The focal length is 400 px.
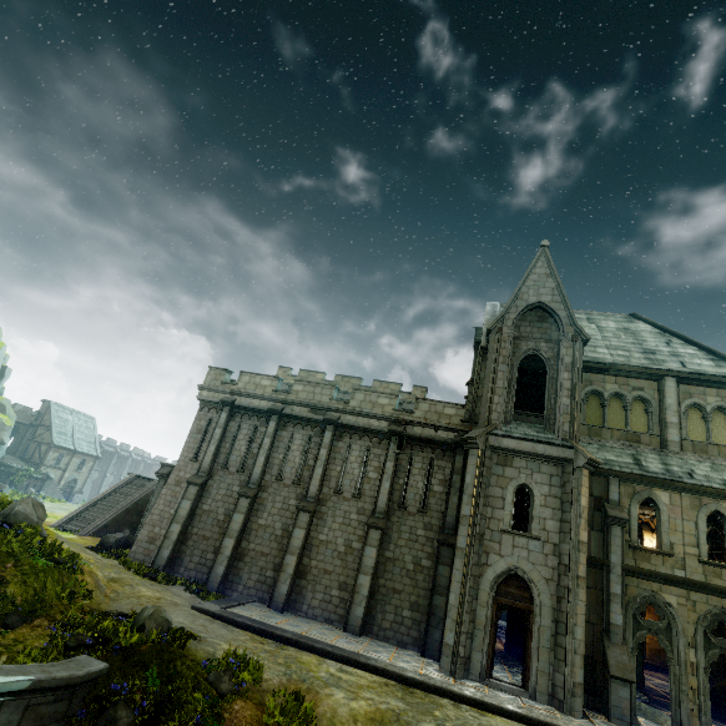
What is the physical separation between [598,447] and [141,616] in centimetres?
1796

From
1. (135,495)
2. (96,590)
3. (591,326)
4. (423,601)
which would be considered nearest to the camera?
(96,590)

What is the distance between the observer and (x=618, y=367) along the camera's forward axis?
63.0 ft

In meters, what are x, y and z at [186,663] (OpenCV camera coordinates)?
(-4.39, 7.49, 9.71)

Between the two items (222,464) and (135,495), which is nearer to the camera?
(222,464)

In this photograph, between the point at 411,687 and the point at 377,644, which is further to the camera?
the point at 377,644

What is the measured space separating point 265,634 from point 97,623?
5352mm

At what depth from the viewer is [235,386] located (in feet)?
75.2

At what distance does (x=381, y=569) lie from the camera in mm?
17344

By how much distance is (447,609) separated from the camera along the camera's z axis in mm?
14627

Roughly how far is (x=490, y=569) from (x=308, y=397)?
39.3 ft

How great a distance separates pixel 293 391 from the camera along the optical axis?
22.1 metres

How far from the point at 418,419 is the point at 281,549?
29.4ft

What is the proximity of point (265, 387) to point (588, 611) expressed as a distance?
1789 cm

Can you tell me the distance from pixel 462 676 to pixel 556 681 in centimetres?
312

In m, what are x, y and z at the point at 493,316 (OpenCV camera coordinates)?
(8.10, -2.82, 24.79)

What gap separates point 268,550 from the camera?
18594 millimetres

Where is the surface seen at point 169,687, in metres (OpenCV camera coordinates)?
(-4.51, 7.58, 9.06)

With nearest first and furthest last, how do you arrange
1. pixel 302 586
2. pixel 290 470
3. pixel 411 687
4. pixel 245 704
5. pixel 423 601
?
pixel 245 704 < pixel 411 687 < pixel 423 601 < pixel 302 586 < pixel 290 470

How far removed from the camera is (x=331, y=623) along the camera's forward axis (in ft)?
54.6

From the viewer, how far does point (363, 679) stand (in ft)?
38.4

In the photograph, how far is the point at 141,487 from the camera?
3396 cm

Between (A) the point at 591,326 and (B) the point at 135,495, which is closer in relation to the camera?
(A) the point at 591,326
